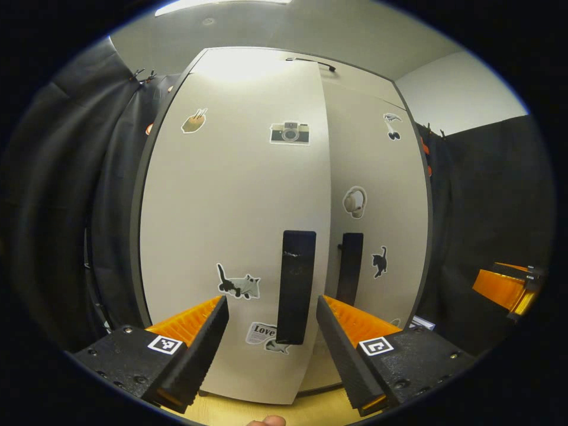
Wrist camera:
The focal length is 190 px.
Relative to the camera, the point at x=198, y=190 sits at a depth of 19 centimetres.
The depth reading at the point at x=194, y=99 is 20 centimetres.
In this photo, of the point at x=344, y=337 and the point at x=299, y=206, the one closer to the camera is the point at x=344, y=337.
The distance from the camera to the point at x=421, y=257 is 28 centimetres.
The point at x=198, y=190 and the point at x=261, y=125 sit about 11 centimetres from each other.
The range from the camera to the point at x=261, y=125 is 20 centimetres.
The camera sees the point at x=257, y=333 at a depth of 17 centimetres.
